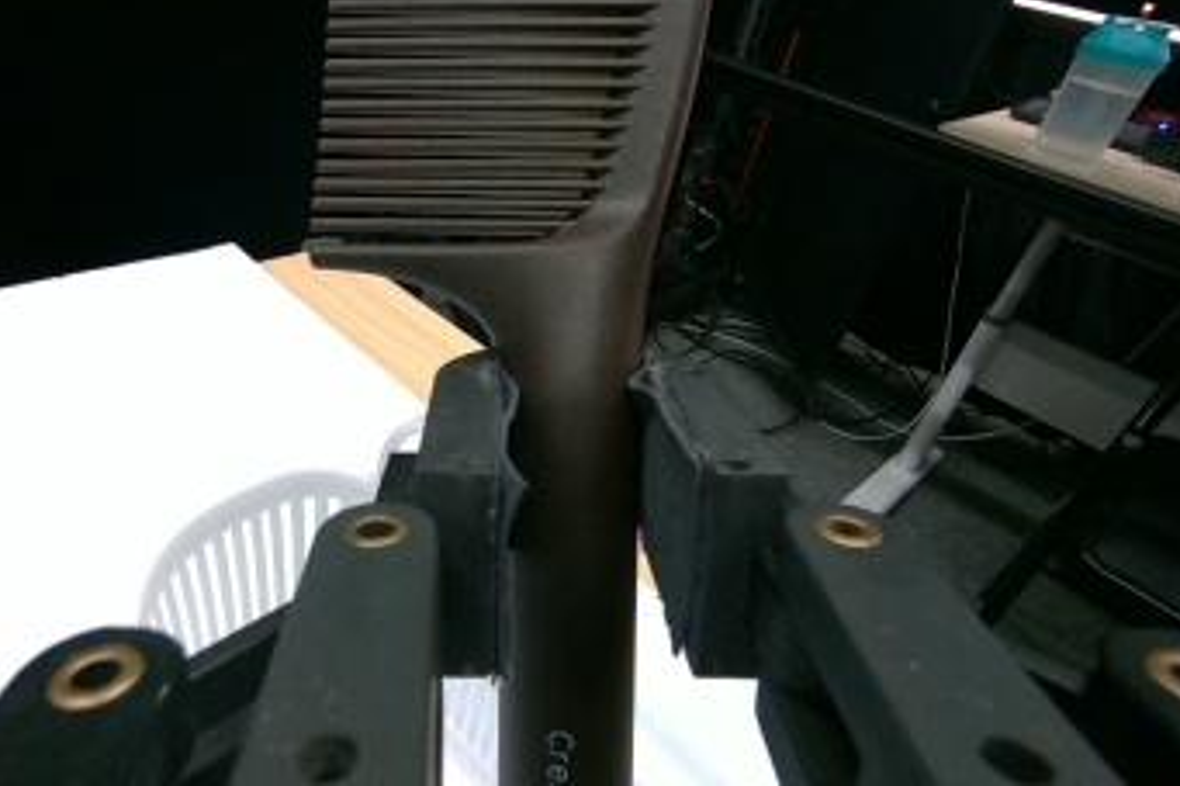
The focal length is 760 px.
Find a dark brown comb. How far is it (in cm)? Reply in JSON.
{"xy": [538, 181], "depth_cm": 8.6}
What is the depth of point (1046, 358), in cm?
134.5
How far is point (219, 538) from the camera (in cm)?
23.2
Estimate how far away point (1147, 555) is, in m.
0.818
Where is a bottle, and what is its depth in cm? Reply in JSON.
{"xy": [1102, 84], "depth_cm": 89.4}
